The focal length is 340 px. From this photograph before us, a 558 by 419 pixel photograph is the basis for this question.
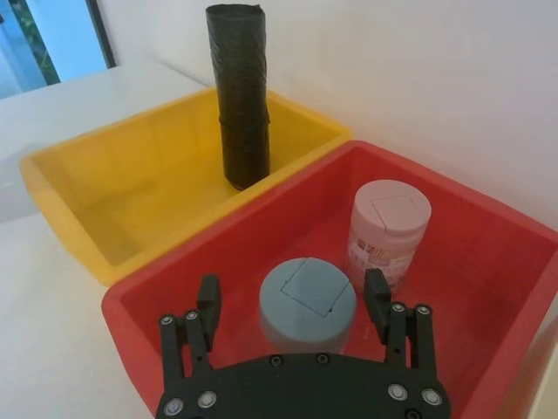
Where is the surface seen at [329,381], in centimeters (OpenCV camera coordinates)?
(1.5, 5.2, 10.3)

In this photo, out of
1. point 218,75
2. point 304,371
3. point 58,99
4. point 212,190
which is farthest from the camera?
point 58,99

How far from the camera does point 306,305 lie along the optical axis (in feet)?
0.551

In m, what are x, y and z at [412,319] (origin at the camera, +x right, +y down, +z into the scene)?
(0.058, 0.048, 0.149)

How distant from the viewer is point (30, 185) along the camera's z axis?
26.2 cm

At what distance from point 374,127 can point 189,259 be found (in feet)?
0.779

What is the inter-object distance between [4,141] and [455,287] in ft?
1.743

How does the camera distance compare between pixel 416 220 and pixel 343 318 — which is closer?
pixel 343 318

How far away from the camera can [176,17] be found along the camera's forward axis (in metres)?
0.522

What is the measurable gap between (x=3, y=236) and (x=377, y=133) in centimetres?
37.2

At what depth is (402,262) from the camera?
0.754ft

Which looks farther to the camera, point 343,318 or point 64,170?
point 64,170

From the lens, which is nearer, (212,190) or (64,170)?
(64,170)

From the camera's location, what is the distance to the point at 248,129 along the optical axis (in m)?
0.298

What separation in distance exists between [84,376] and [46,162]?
181mm

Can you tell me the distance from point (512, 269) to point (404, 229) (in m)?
0.102

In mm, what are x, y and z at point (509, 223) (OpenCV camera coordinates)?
(155, 9, 230)

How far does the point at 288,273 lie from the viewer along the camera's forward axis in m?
0.181

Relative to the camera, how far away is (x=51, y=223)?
234 millimetres

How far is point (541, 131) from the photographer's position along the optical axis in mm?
248

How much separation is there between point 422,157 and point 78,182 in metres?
0.326

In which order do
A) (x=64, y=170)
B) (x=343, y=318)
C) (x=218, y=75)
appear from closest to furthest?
(x=343, y=318) → (x=218, y=75) → (x=64, y=170)

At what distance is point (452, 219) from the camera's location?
0.851ft
